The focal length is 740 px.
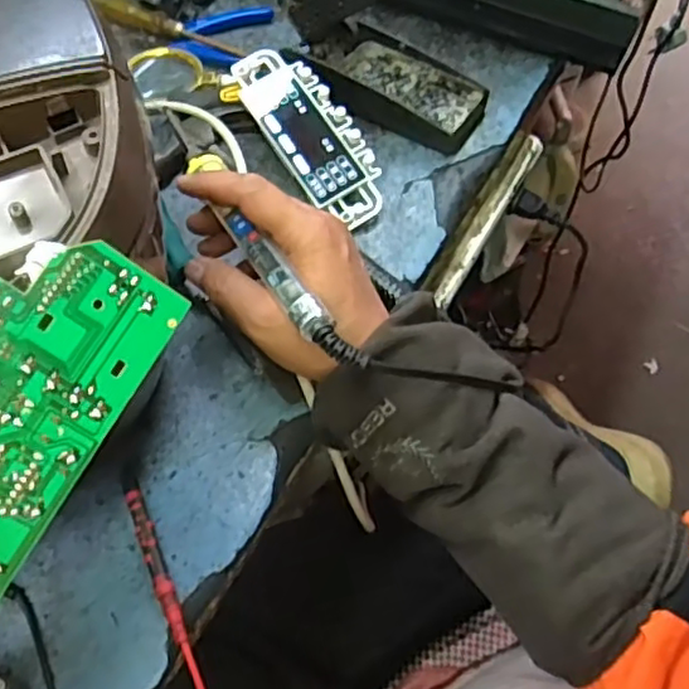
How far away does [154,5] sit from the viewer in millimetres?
616

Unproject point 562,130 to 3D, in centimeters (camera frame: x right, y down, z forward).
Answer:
(40.1, -40.1, 137.7)

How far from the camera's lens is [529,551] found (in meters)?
0.402

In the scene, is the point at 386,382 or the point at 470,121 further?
the point at 470,121

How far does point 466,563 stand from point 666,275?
1.333 m

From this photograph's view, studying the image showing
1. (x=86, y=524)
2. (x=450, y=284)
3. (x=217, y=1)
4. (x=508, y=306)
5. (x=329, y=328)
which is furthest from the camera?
(x=508, y=306)

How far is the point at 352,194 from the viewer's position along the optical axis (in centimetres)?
53.3

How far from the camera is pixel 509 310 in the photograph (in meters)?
1.508

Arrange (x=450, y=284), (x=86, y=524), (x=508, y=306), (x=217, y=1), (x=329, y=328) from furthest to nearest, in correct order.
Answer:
(x=508, y=306), (x=217, y=1), (x=450, y=284), (x=86, y=524), (x=329, y=328)

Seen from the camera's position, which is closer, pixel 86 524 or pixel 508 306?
pixel 86 524

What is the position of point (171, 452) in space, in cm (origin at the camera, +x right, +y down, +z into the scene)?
(-10.4, 6.3, 44.2)

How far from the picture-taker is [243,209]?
40.7 centimetres

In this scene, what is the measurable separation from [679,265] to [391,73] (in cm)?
118.7

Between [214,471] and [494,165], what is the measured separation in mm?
333

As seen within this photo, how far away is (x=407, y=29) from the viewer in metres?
0.652

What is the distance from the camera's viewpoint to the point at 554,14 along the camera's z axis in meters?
0.605

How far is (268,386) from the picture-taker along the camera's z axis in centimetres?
46.7

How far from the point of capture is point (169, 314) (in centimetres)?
25.1

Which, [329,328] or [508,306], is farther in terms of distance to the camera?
[508,306]

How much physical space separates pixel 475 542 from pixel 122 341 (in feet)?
0.836

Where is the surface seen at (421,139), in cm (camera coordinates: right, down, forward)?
(6.0, -16.4, 58.0)

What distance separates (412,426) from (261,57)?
1.036ft

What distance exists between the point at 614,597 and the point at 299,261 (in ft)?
0.769
